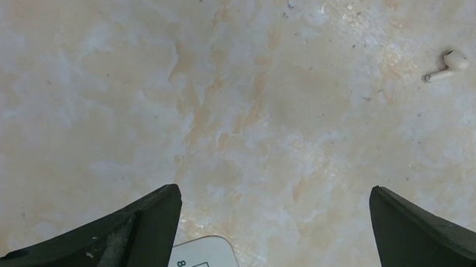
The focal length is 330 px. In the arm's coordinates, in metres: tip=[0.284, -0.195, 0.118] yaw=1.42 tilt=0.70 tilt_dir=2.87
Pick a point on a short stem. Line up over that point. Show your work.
Short stem: at (449, 65)
Going straight down, the gripper lands at: (259, 154)
Gap right in the picture: about 0.145 m
Gap up in the picture: about 0.067 m
Picture right, in the arm's axes = (cos(yaw), sin(yaw)) = (cos(1.42), sin(1.42)) = (0.150, 0.989)
Picture up, in the arm's axes = (-sin(yaw), cos(yaw)) = (-0.989, 0.150)
Move = gap right * picture right + gap up * picture up = 0.145 * (0.150, 0.989) + 0.067 * (-0.989, 0.150) = (-0.045, 0.153) m
Goal = tip + move = (0.284, -0.195) + (-0.045, 0.153) = (0.239, -0.042) m
Distance to move = sqrt((-0.045)^2 + 0.153^2) = 0.159 m
Lined up before moving (within 0.02 m)? 0.159 >= 0.02, so no
